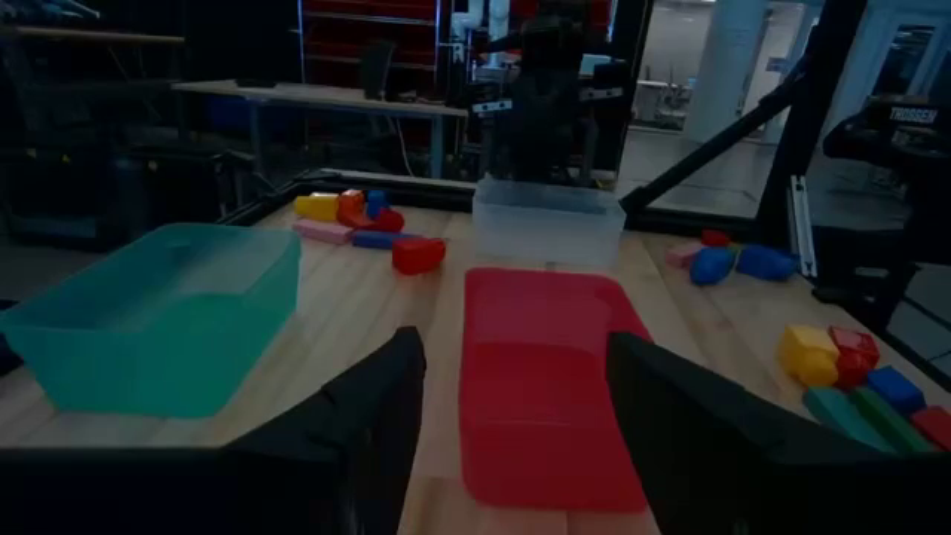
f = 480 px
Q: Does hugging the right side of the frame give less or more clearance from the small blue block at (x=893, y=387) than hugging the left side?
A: Less
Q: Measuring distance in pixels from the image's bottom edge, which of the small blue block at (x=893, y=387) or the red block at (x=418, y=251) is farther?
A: The red block
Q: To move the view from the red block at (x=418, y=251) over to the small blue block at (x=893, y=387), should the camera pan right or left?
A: Right
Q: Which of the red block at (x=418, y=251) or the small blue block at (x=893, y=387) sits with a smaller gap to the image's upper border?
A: The red block
